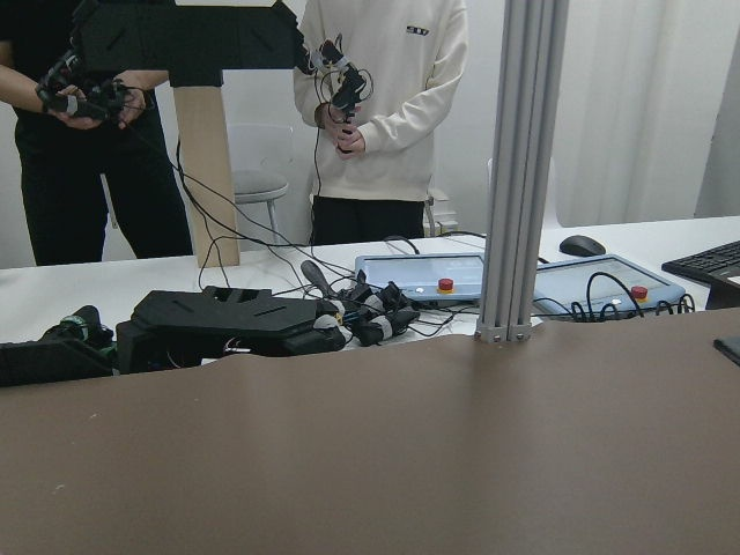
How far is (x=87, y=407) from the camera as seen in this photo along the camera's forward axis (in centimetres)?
58.7

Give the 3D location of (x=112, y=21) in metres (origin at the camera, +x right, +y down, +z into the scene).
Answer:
(-0.487, -0.490, 1.012)

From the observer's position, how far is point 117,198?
5.235ft

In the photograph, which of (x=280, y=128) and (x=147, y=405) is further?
(x=280, y=128)

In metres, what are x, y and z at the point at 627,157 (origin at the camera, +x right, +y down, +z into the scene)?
(1.197, -0.574, 2.507)

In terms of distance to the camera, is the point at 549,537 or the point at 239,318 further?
the point at 239,318

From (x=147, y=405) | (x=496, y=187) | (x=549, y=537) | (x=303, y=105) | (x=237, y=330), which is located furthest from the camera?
(x=303, y=105)

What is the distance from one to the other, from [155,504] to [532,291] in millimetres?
487

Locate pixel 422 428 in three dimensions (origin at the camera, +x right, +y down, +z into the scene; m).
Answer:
(0.054, 0.152, 0.555)

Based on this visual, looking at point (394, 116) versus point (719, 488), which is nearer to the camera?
point (719, 488)

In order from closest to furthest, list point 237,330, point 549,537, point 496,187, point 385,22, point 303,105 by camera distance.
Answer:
point 549,537 < point 496,187 < point 237,330 < point 385,22 < point 303,105

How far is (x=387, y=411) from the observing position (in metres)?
0.581

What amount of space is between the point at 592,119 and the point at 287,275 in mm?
2058

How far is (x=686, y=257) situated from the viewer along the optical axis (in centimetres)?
122.9

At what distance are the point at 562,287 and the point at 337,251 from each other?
0.526 metres

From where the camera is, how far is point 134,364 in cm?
67.9

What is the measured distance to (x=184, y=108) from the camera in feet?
3.597

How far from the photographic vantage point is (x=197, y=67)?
1072 millimetres

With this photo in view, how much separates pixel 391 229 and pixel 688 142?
1.513 meters

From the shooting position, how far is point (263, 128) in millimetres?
2304

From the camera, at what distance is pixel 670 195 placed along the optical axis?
2.387 meters

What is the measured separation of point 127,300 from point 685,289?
1.128 meters

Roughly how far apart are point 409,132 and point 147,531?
1211mm
